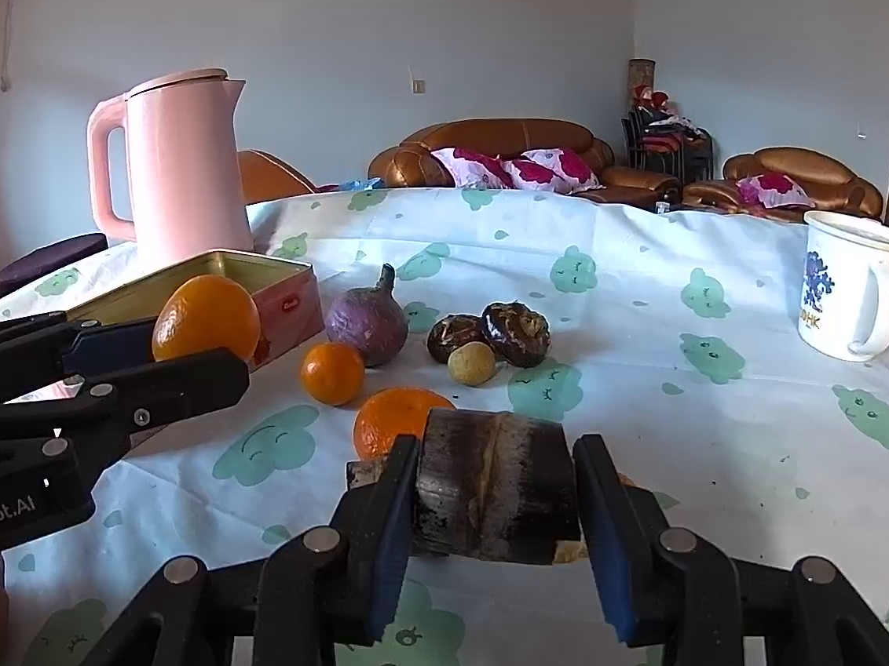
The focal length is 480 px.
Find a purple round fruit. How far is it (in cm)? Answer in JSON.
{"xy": [368, 321], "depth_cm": 27.4}
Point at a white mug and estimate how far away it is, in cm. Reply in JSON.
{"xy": [851, 293], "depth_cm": 27.1}
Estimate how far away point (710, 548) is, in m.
0.072
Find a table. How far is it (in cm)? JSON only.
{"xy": [804, 450], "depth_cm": 20.6}
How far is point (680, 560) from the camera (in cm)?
6.9
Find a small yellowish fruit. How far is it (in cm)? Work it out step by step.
Pixel: (470, 365)
Endpoints: (451, 376), (494, 354)
Span in the image = sqrt((494 - 451)^2 + (376 - 354)^2) = 48 px
Actual span: about 2.7 cm
Depth = focal length * actual span / span in the image = 480 * 2.7 / 48 = 27.0 cm
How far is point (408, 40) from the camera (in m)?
2.663
